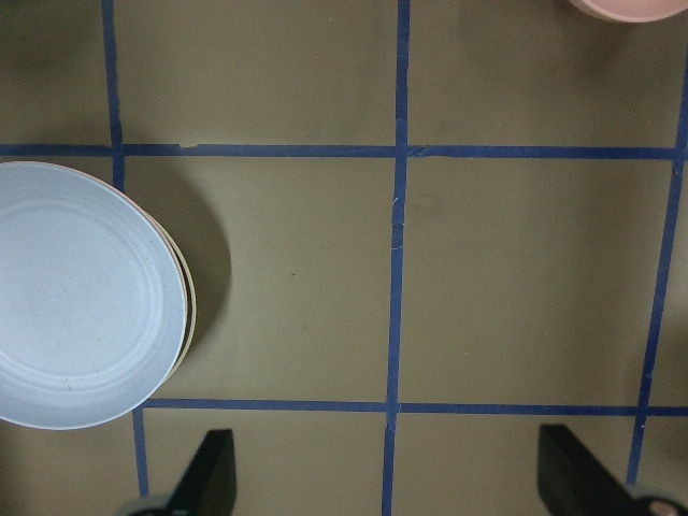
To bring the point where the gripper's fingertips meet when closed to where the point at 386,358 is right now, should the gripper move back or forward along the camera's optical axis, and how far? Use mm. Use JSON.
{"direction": "forward", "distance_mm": 304}

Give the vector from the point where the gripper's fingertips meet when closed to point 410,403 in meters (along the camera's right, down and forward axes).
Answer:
(0.049, 0.080, 0.313)

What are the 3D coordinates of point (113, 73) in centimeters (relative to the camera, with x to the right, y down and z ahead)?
(-19.5, -15.5, 41.9)

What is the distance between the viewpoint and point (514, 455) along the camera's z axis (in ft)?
1.57

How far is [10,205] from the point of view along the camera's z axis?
40.7 cm

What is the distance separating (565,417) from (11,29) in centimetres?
59.6

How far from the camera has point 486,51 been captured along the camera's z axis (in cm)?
40.9

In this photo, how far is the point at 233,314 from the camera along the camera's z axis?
46.2cm

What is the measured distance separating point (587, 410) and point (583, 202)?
0.20 metres

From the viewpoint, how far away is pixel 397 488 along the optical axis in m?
0.49

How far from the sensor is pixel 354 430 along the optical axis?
0.48 meters

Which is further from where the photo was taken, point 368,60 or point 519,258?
point 519,258

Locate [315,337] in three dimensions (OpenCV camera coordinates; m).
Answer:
(-0.028, 0.073, 0.462)

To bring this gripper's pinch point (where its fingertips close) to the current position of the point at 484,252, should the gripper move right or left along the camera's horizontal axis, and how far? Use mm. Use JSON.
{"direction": "right", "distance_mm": 110}

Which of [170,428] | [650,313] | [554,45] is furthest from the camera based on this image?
[170,428]

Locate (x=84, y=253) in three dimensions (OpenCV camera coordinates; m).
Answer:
(-0.226, -0.004, 0.432)

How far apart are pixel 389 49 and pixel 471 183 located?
13.0 cm

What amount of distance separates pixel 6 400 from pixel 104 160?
0.23 meters

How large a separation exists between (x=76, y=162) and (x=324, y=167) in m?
0.22

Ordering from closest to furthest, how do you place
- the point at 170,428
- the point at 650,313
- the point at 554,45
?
the point at 554,45, the point at 650,313, the point at 170,428

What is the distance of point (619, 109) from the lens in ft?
1.36

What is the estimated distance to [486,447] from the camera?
18.86 inches

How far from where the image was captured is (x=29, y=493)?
0.51 meters

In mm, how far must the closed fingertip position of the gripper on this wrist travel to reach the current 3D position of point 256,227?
310

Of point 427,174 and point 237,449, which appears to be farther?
point 237,449
